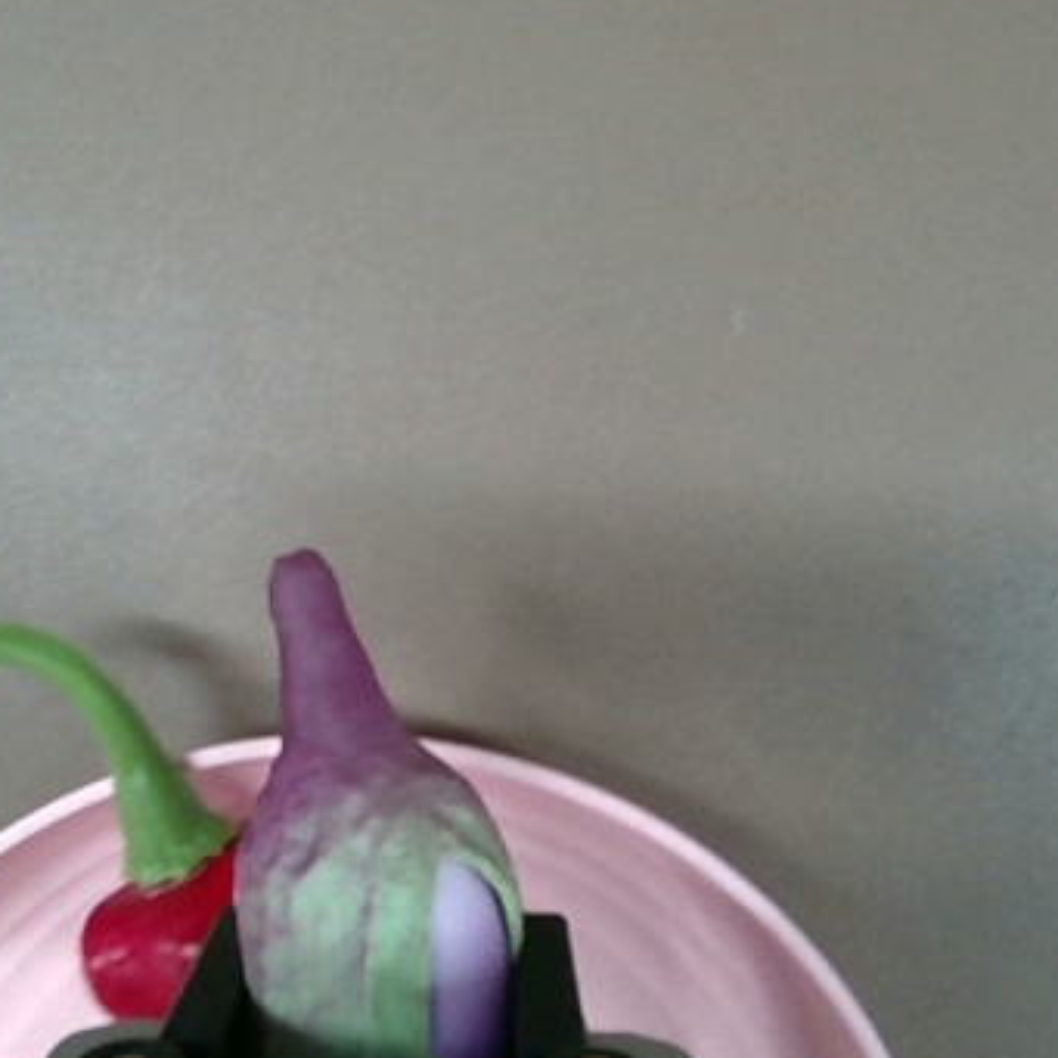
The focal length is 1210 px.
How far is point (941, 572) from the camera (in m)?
0.217
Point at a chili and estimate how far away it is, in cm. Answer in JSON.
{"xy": [153, 885], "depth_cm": 19.0}
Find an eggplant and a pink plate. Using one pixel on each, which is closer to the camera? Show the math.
Eggplant: pixel (364, 873), depth ≈ 12.3 cm
Pink plate: pixel (674, 901), depth ≈ 20.2 cm
Comparison: 12.3 < 20.2
Closer: eggplant
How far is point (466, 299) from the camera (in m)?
0.215
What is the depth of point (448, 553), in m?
0.216
